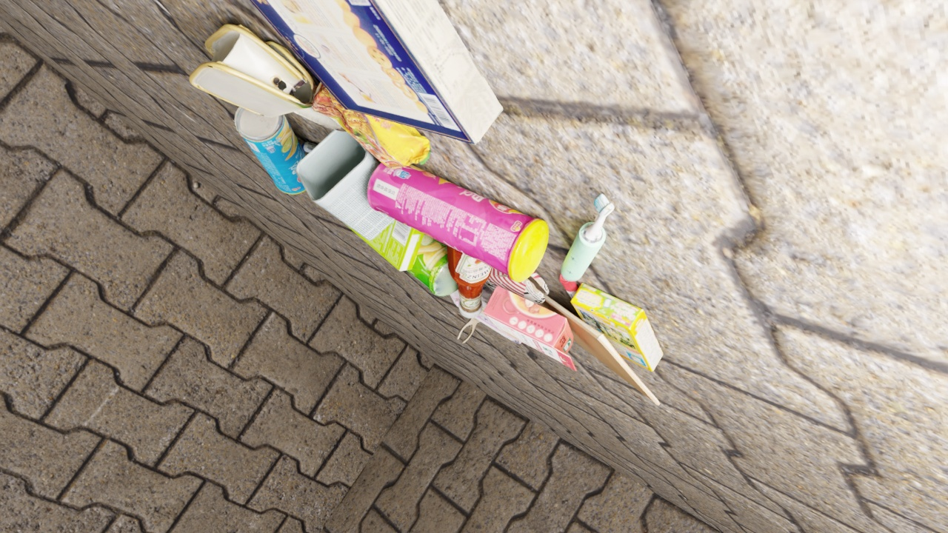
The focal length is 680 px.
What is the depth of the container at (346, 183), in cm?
86.4
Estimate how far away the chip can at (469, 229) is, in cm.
76.7
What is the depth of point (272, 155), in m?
1.008
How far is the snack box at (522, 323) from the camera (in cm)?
90.6
